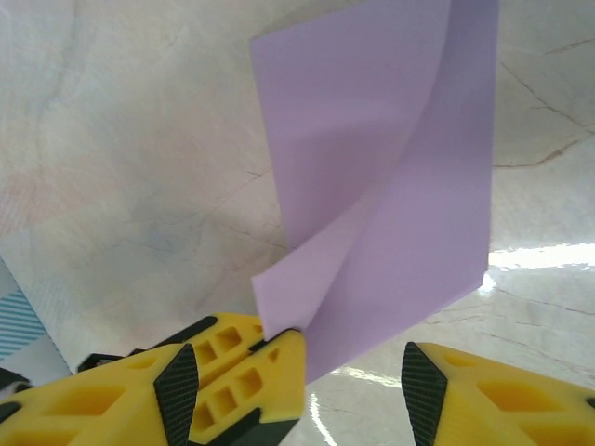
From the viewpoint of this photo, the point at column 178, row 138 is 213mm away.
Along the camera's viewing axis, the point at column 158, row 99 is 209mm out.
Of the point at column 405, row 164 and the point at column 188, row 241, the one farther from the camera is the point at column 188, row 241.
Of the point at column 429, row 16 and the point at column 170, row 119, the camera is farther from the point at column 170, row 119.
The distance of the point at column 178, row 138 from the point at column 554, row 71 is about 179mm.
The point at column 554, row 71 sits 109mm from the camera.
